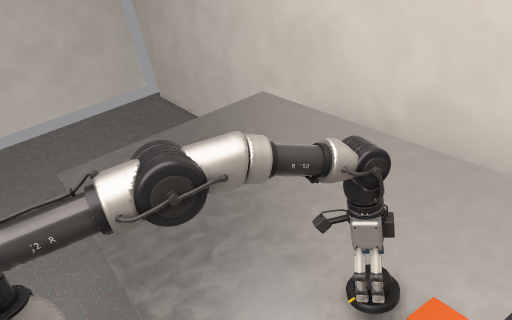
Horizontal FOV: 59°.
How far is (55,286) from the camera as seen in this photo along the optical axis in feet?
8.293

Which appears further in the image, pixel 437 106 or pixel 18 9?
pixel 18 9

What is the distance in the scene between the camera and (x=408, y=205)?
1122mm

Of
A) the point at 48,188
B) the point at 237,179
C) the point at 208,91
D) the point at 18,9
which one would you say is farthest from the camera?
the point at 18,9

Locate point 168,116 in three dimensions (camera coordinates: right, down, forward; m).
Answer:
(-0.895, -0.445, 4.584)

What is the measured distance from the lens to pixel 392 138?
1439 millimetres

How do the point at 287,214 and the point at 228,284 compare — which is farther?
the point at 287,214

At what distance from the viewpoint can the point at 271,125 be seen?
5.583 ft

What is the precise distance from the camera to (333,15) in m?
2.229

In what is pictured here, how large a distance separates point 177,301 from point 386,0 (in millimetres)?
1548

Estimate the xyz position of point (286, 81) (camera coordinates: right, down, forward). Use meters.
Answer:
(0.192, -0.495, 2.829)

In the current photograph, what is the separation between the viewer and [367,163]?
27.97 inches

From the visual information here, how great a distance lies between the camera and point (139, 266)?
3.629ft

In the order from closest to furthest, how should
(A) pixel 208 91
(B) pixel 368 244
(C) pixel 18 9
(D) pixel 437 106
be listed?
(B) pixel 368 244
(D) pixel 437 106
(A) pixel 208 91
(C) pixel 18 9

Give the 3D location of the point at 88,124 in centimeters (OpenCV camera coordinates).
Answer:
(-180.0, -38.2, 482.0)

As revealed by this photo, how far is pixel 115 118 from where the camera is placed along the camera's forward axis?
15.843 feet

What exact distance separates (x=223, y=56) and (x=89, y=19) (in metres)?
2.464

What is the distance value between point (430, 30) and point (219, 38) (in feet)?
6.193

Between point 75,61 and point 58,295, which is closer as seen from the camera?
point 58,295

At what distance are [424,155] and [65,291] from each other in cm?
206.8

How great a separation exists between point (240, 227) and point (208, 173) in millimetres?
584

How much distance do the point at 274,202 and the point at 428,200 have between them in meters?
0.400

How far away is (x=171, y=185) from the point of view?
1.918 ft
